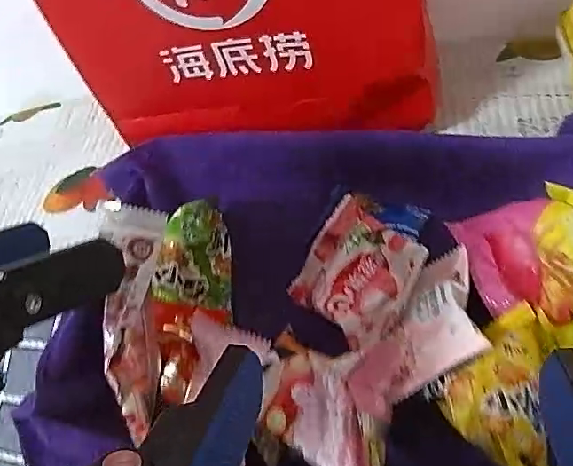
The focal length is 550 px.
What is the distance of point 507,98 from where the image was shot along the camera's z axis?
14.07 inches

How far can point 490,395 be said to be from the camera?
0.191m

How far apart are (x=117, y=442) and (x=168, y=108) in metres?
0.213

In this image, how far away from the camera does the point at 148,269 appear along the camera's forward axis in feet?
0.824

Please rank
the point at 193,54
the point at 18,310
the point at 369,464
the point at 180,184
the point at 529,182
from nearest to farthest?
the point at 18,310, the point at 369,464, the point at 529,182, the point at 193,54, the point at 180,184

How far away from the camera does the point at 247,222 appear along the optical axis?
0.344 m

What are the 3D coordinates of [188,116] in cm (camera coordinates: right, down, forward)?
(-6.7, -7.6, 35.8)

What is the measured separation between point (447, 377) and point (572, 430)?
0.140 meters

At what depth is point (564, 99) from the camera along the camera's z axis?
0.344 meters

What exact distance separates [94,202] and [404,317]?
26.5 centimetres

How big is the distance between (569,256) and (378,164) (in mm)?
135

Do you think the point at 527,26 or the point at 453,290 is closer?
the point at 453,290

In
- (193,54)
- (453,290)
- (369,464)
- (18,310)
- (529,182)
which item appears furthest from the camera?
(193,54)

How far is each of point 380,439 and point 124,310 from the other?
5.16 inches

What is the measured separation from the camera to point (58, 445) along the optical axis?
265mm

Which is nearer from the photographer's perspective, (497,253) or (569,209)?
(569,209)

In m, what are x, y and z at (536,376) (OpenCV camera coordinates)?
(0.102, 0.062, 0.207)

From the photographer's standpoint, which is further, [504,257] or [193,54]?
[193,54]

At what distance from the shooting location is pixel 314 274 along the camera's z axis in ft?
0.966

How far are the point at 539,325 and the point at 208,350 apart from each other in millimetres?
156

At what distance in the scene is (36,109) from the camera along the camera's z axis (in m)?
0.513

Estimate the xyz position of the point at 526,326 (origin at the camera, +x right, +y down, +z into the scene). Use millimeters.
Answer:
(108, 44, 230)

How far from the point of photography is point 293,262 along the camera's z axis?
1.044 ft
